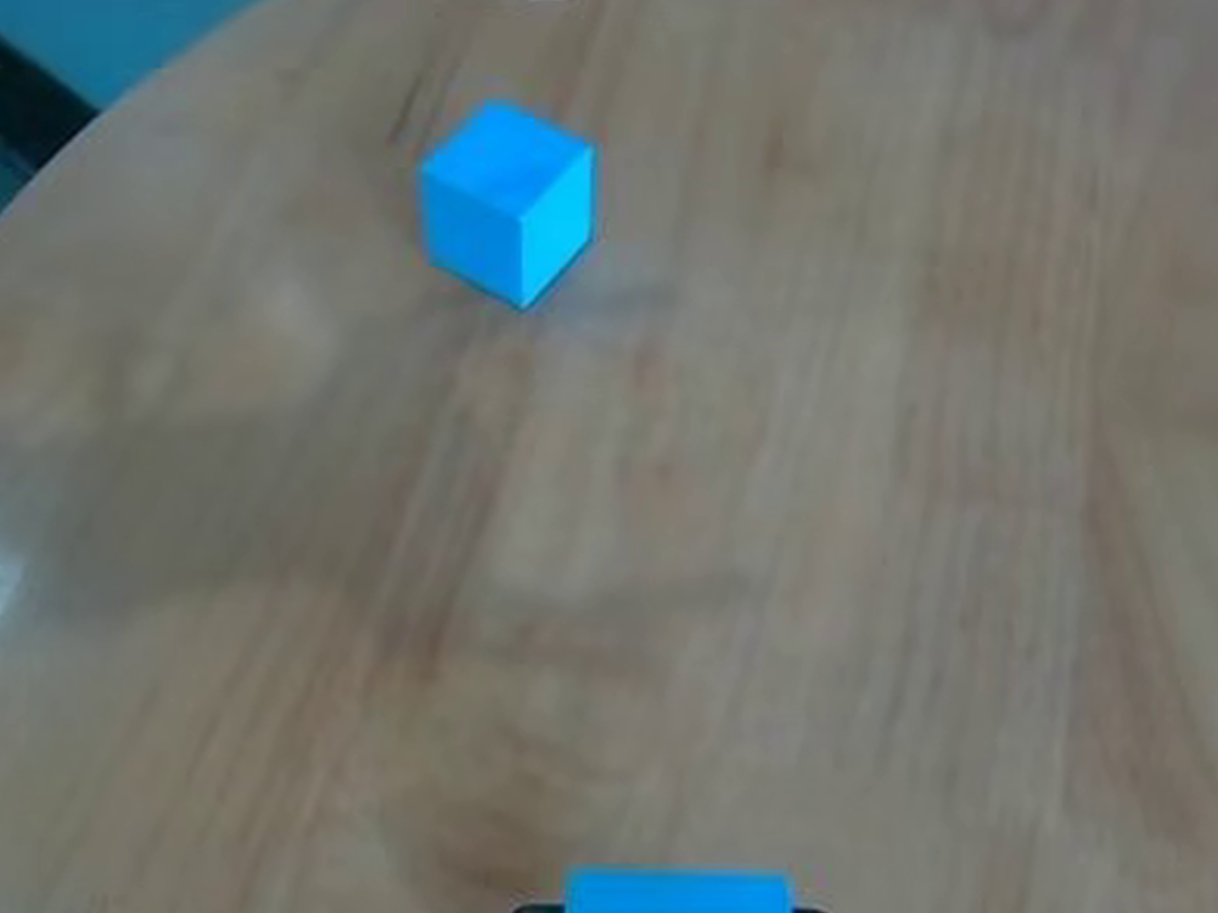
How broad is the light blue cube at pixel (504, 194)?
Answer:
It's about 44 mm across.
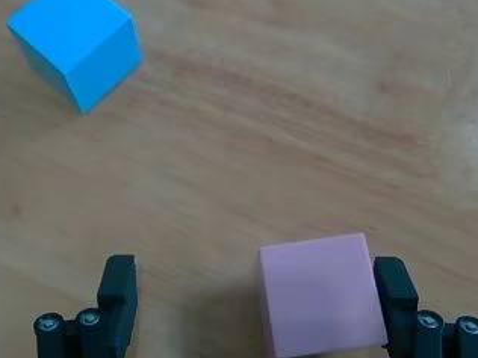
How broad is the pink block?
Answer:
It's about 30 mm across.
